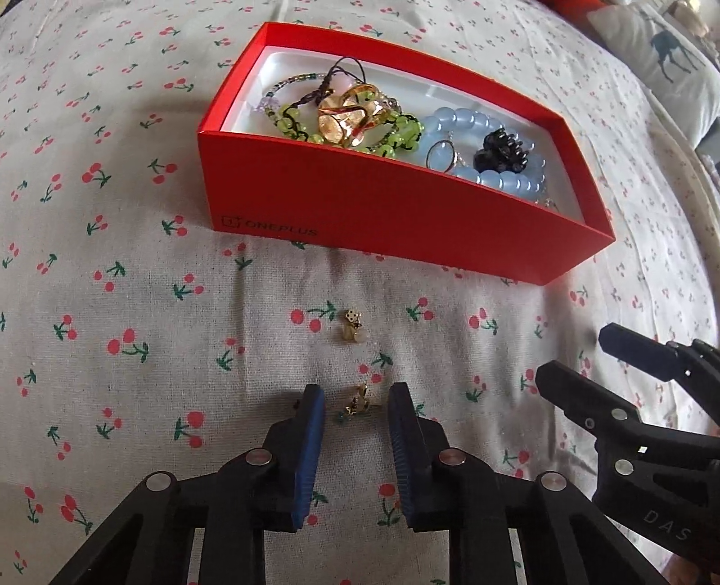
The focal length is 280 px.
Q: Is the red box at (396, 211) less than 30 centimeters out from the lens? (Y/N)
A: Y.
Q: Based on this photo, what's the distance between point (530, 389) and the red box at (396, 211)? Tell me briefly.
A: They're about 11.0 centimeters apart.
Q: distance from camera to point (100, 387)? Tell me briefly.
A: Roughly 9.6 centimeters.
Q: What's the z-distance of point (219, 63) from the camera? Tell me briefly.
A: That's 15.6 centimeters.
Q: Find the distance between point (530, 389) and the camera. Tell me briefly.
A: About 14.6 centimeters.
